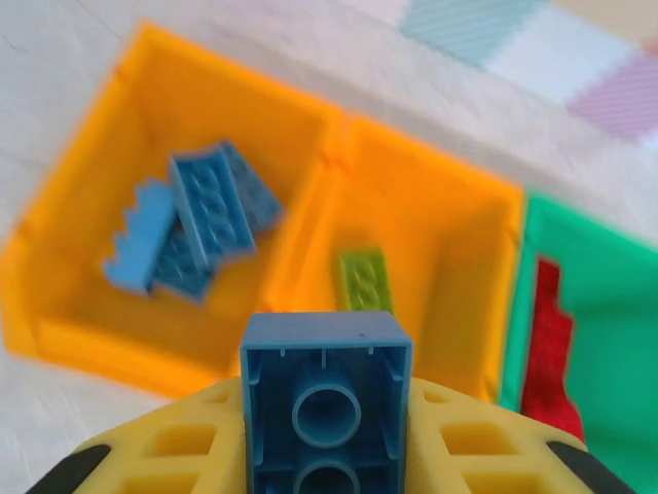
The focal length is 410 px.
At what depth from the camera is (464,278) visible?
260mm

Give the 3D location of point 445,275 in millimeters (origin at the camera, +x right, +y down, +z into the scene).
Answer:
(86, 19, 283)

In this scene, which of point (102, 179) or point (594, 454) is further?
point (594, 454)

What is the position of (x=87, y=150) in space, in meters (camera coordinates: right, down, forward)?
(-0.111, -0.046, 0.190)

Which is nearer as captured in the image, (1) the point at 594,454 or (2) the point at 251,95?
(2) the point at 251,95

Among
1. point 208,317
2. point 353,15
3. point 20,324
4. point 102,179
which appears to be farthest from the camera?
point 353,15

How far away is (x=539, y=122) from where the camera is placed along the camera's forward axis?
0.37 m

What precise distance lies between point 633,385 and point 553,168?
0.626 feet

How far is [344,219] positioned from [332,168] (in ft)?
0.26

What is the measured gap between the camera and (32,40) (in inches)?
10.70

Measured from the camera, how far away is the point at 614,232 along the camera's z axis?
0.26 meters

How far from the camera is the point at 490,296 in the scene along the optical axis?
0.23 meters

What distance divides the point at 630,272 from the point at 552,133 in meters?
0.16

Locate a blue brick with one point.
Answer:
(327, 391)

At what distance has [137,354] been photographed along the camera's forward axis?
20.1 centimetres

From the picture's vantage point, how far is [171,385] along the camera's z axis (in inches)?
8.12

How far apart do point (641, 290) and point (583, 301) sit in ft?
0.14

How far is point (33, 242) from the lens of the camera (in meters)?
0.18
